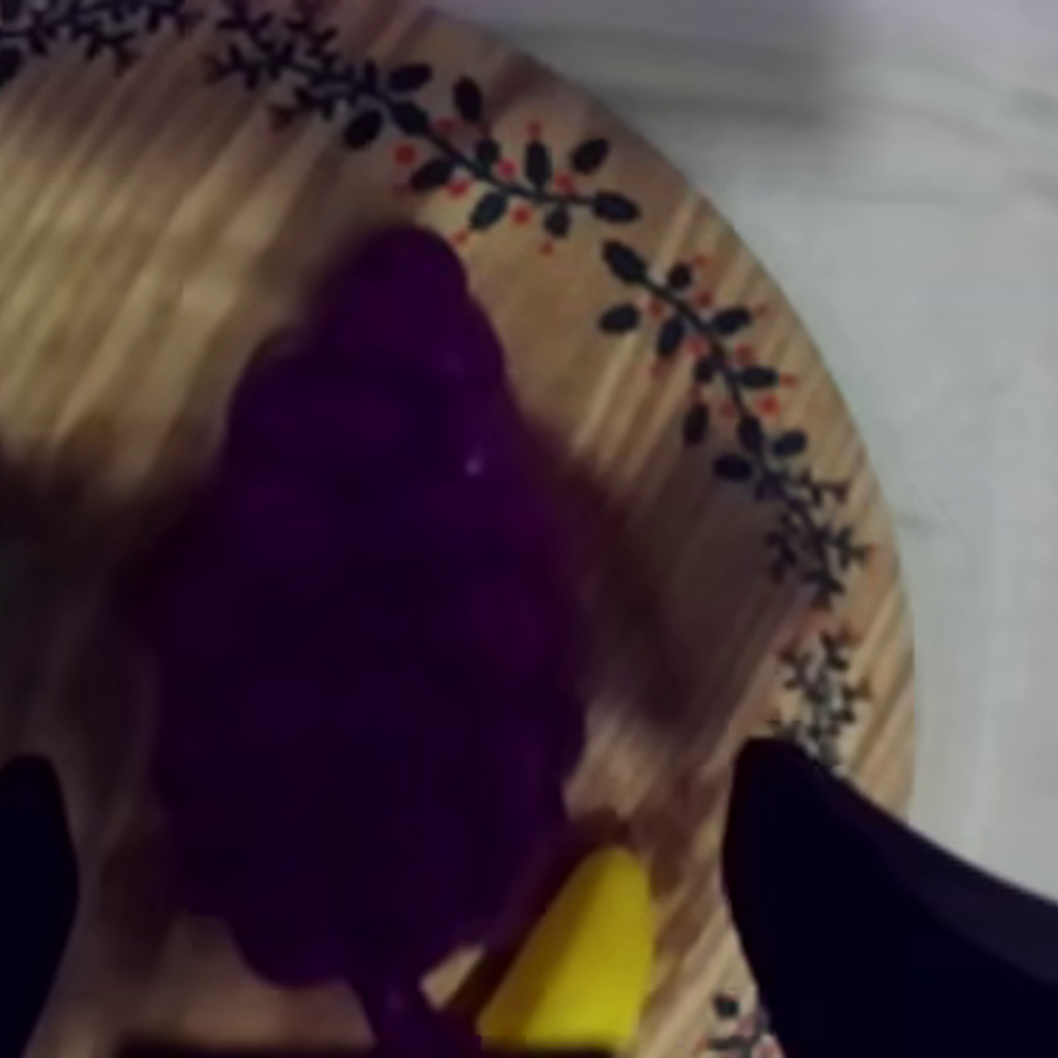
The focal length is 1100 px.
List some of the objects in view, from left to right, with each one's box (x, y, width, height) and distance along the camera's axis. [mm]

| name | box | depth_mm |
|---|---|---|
| purple toy grape bunch | [152, 228, 430, 824] | 140 |
| yellow toy banana | [476, 847, 180, 205] | 175 |

